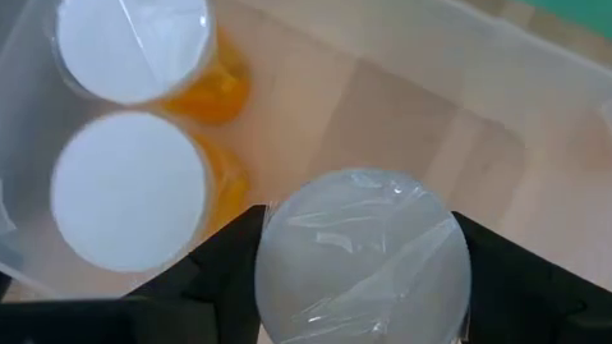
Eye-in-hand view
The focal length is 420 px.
Measure the width of the white cap at (129, 182) from the image. Use inches.
Answer: 1.8 in
Where along the depth axis is the white cap at (129, 182), counting from the camera? Use inches.
Answer: 4.6 in
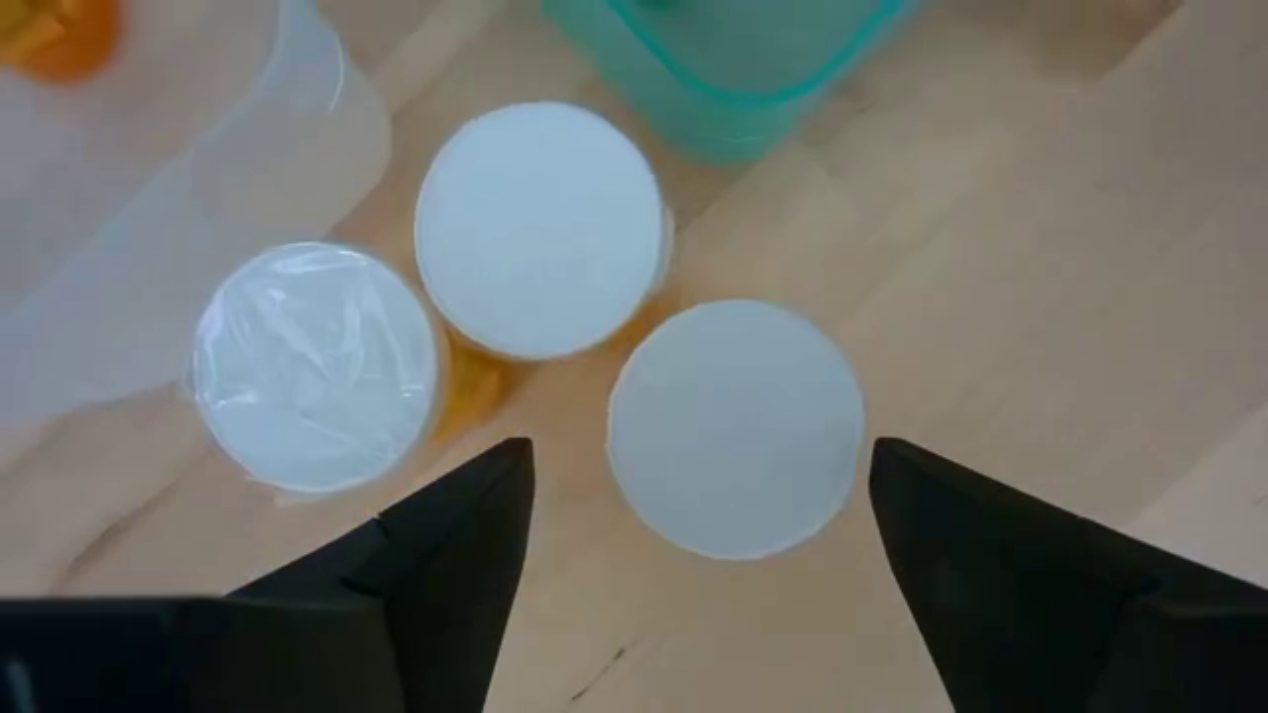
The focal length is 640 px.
Where along the depth axis is the orange bottle at (60, 32), counting from the camera? Use inches.
Answer: 7.0 in
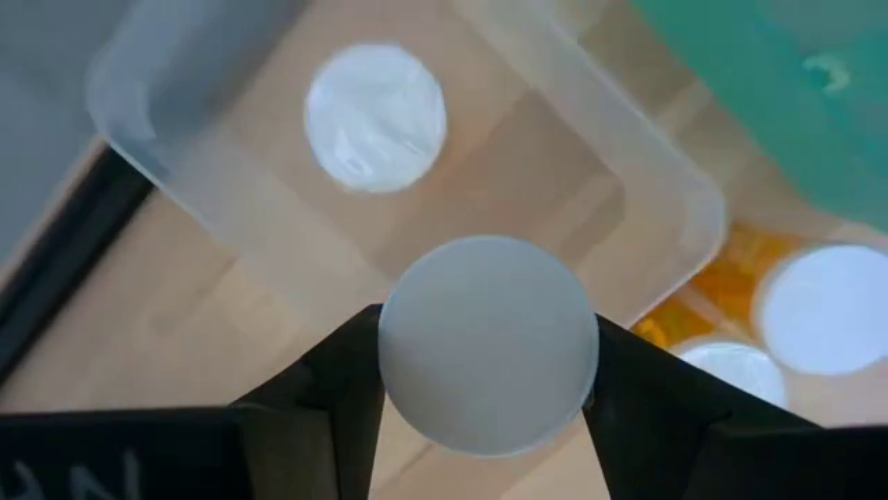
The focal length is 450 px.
Where along the depth axis is the white cap at (489, 324), counting from the camera? Use inches.
Answer: 3.5 in
